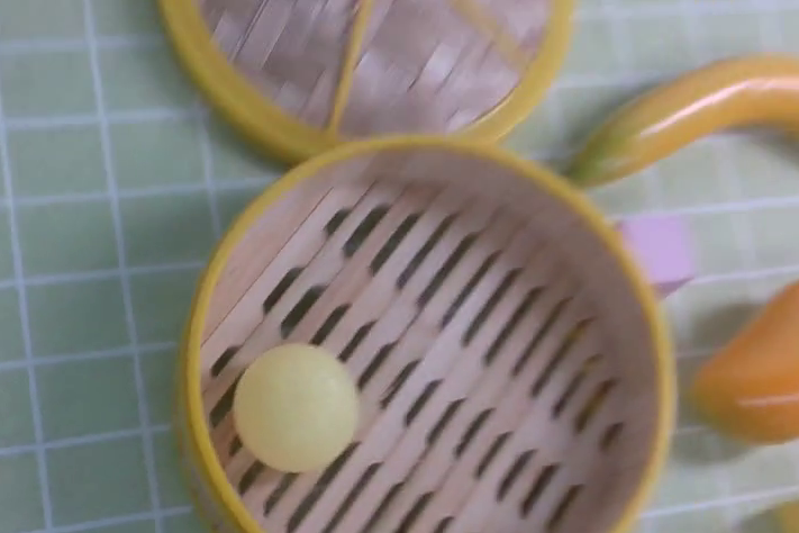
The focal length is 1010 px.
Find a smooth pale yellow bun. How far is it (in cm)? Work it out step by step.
Location: (298, 401)
Opposite edges: (252, 363), (341, 452)
Apparent size = √((341 - 252)² + (452 - 363)²) = 126 px
Actual size ≈ 5.2 cm
Distance from the camera = focal length × actual size / apparent size = 1010 × 5.2 / 126 = 41.7 cm
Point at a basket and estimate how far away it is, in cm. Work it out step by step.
Location: (423, 258)
Opposite edges: (179, 384), (673, 384)
Apparent size = 673 - 179 = 494 px
Actual size ≈ 21.6 cm
Distance from the camera = focal length × actual size / apparent size = 1010 × 21.6 / 494 = 44.2 cm
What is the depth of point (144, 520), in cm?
44.8
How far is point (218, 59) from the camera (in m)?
0.48
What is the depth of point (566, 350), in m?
0.47
